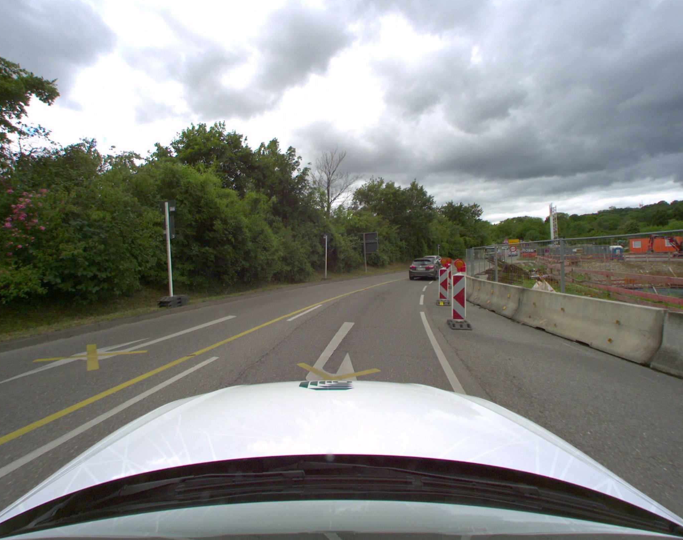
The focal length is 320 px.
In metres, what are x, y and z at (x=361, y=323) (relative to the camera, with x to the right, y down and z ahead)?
(0.45, 1.26, 7.86)

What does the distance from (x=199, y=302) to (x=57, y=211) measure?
14.3 feet

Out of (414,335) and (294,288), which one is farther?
(294,288)

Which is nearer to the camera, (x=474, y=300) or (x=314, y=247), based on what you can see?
(x=474, y=300)

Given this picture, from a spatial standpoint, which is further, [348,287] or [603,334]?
[348,287]

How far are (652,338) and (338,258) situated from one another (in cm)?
2070

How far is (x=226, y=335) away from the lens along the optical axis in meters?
6.33

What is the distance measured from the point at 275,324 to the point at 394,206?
3680 cm

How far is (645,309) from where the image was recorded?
205 inches

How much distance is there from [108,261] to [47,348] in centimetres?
369

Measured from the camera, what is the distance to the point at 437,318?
875 centimetres

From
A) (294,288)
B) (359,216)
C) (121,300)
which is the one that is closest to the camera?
(121,300)

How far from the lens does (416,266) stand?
71.6ft

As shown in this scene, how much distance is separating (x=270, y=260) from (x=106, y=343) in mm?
9349

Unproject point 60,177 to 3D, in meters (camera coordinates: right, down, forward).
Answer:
(-7.44, -2.40, 8.00)

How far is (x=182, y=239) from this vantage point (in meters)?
11.4

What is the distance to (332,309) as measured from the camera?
985 cm

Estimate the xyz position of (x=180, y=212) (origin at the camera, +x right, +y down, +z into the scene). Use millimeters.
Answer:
(-5552, -1927, 10679)

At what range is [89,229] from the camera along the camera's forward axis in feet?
23.8

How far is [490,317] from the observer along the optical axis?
8819 mm

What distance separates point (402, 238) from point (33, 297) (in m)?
36.9

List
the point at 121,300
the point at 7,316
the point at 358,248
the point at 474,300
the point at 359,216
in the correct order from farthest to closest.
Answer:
the point at 359,216
the point at 358,248
the point at 474,300
the point at 121,300
the point at 7,316

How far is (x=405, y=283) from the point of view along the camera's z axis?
19819mm
